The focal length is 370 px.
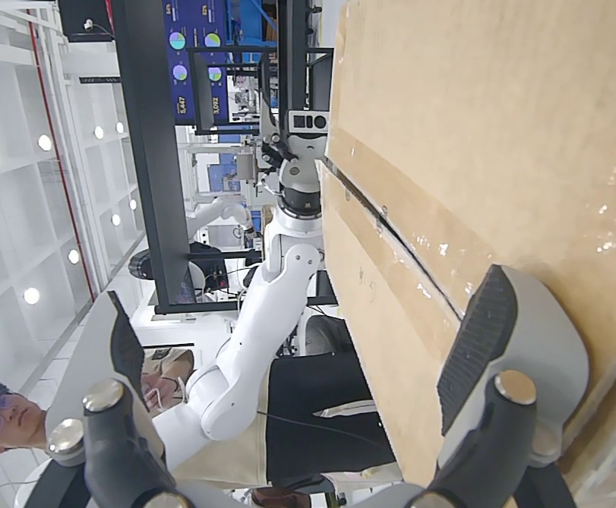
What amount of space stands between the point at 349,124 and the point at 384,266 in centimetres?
11.1

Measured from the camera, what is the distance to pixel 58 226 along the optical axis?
5.252m

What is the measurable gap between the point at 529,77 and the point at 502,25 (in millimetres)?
21

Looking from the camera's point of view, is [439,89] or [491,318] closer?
[491,318]

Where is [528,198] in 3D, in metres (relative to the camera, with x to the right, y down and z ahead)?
(0.060, -0.015, 0.097)

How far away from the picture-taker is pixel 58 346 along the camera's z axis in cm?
480.4

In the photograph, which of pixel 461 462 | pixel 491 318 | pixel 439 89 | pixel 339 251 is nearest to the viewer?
pixel 461 462

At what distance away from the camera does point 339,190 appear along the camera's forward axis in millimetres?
305

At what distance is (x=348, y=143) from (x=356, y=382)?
0.753 meters

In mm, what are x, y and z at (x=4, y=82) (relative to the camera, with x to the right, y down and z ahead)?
(-3763, -2103, 4374)

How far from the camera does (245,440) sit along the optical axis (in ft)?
2.660

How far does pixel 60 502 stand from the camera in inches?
2.70

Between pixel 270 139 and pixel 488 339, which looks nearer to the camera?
pixel 488 339

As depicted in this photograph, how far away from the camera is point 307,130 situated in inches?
19.18

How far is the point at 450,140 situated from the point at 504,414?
9.8 centimetres

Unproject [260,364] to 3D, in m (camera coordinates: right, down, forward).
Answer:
(-0.080, 0.183, 0.597)

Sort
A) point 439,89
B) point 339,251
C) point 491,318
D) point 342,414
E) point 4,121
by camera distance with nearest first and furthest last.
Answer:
point 491,318 → point 439,89 → point 339,251 → point 342,414 → point 4,121

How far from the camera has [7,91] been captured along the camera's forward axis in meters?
4.456

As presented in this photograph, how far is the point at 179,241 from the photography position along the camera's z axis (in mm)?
957

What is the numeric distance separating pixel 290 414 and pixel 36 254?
532.4 centimetres

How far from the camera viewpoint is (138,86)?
723 millimetres

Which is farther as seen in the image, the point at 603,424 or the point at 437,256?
the point at 437,256

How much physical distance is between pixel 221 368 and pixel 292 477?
0.402 metres
